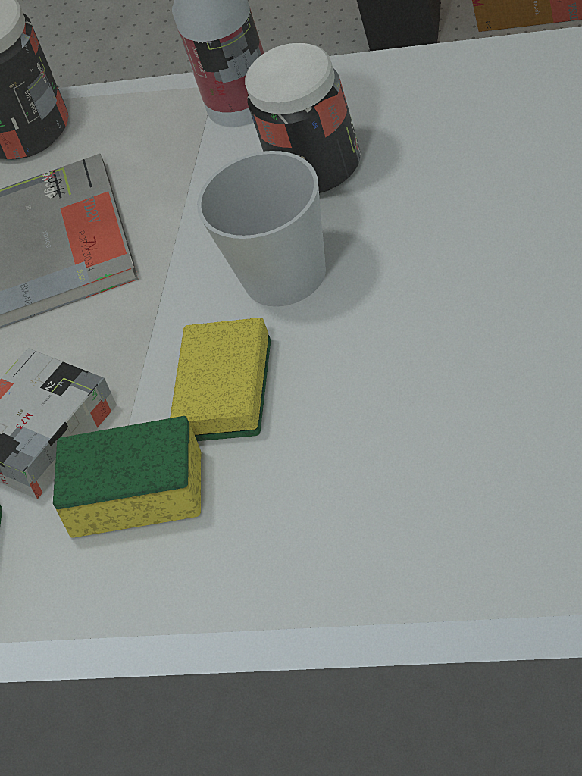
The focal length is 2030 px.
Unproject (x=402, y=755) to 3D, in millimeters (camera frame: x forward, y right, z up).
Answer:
(863, 47, -156)

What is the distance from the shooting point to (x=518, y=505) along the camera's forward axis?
1.29 meters

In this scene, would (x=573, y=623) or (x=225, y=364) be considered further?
(x=225, y=364)

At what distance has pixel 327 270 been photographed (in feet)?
4.82

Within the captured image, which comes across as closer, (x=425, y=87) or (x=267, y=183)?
(x=267, y=183)

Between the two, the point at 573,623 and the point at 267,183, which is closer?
the point at 573,623

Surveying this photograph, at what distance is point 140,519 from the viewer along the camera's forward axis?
4.410ft

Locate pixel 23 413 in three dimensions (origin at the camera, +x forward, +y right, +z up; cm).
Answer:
(140.3, -18.5, -1.8)

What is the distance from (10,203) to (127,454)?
0.32m

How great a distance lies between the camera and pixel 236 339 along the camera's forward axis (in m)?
1.41

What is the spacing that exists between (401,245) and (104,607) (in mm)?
352

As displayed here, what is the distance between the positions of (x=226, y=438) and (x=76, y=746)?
0.52 meters

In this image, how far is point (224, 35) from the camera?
1.53m

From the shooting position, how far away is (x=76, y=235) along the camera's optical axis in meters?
1.54

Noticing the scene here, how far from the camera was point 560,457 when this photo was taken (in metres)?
1.31

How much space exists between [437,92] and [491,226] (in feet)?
0.53

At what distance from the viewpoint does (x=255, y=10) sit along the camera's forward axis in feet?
10.62
